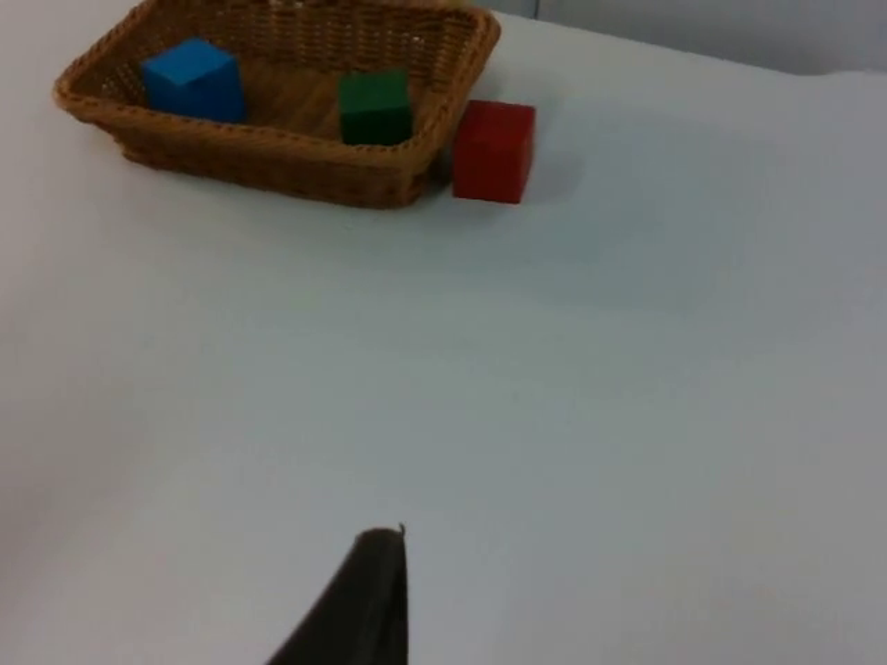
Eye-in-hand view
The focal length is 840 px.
The physical width of the red cube at column 494, row 137 comes out to 6 centimeters.
Out of the green cube at column 374, row 100 and the basket, closest to the camera is the green cube.
